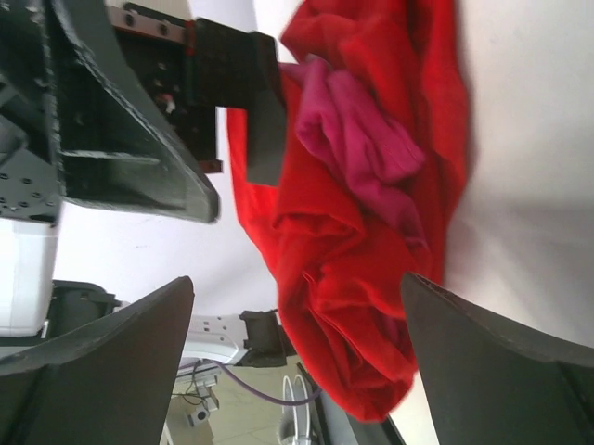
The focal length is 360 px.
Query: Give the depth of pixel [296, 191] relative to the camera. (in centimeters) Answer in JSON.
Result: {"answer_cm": 17.9}
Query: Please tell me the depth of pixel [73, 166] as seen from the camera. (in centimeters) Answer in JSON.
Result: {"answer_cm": 17.2}
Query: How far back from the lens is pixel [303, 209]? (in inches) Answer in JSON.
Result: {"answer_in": 6.9}
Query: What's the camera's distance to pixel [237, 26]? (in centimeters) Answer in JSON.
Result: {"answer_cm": 74.2}
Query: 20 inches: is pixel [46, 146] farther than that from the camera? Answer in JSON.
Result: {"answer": false}
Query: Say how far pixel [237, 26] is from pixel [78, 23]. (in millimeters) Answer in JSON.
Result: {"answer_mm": 671}
